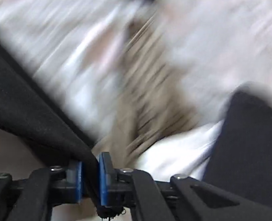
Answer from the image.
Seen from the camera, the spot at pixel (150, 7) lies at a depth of 40.2cm.
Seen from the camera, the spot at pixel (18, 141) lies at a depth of 22.0cm.
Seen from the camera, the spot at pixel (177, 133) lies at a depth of 32.4cm.
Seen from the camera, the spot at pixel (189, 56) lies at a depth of 42.9cm.
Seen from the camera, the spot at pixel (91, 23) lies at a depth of 31.3cm.
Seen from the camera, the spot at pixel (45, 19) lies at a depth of 27.1cm.
